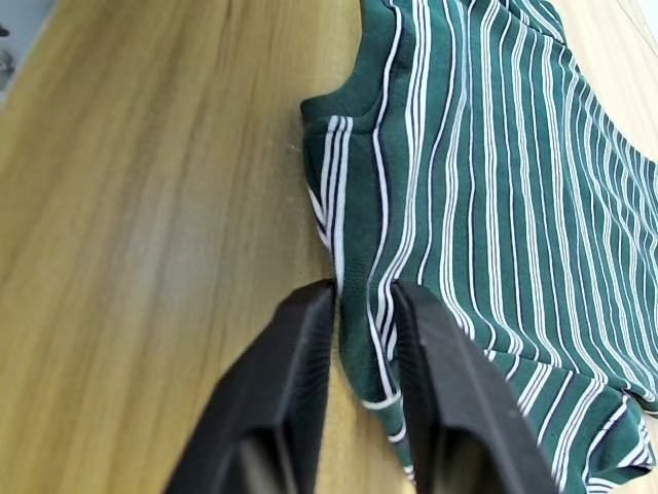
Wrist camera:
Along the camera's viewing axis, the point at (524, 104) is 23 centimeters out.
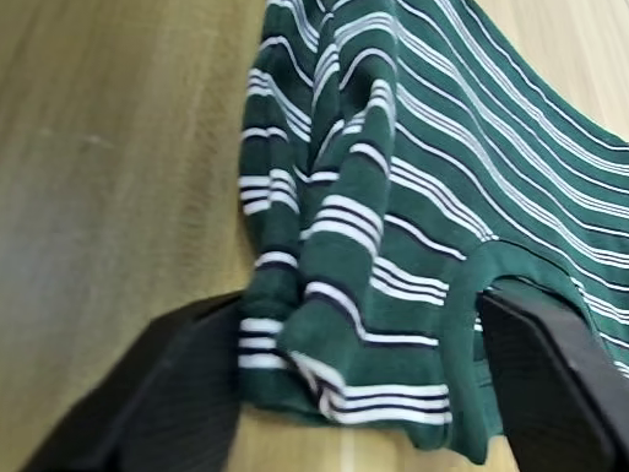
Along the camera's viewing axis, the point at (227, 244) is 11 centimeters out.
